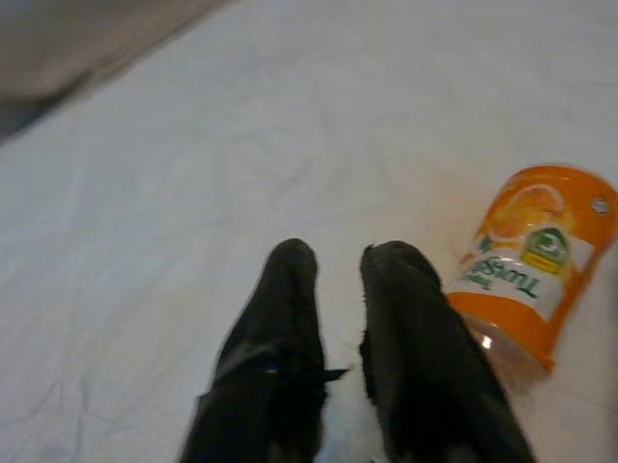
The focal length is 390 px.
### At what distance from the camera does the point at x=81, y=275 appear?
It's about 24.0 cm away.

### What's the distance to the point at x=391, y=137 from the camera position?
The point at x=391, y=137 sits about 29.0 cm away.

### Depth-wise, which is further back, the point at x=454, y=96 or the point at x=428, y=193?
The point at x=454, y=96.

